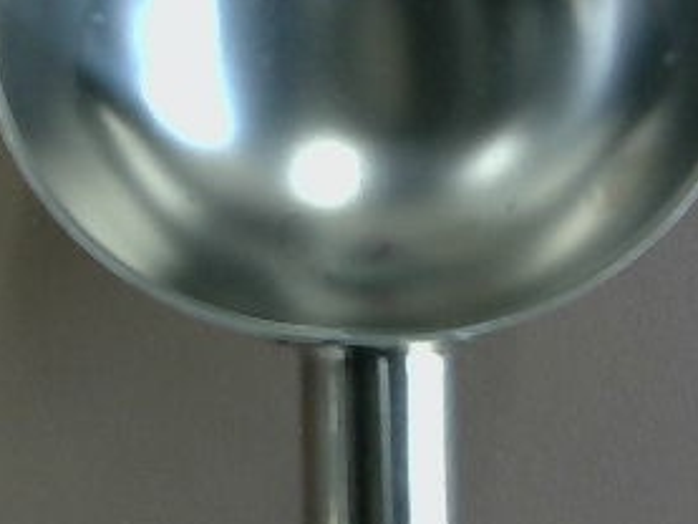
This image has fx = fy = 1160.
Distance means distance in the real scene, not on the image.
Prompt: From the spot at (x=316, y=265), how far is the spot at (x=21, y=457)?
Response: 106 mm

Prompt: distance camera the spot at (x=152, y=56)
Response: 146 mm

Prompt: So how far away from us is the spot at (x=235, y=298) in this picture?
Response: 137 mm

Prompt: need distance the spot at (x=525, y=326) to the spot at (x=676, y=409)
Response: 31 mm

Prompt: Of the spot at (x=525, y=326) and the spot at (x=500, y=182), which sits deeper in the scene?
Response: the spot at (x=525, y=326)

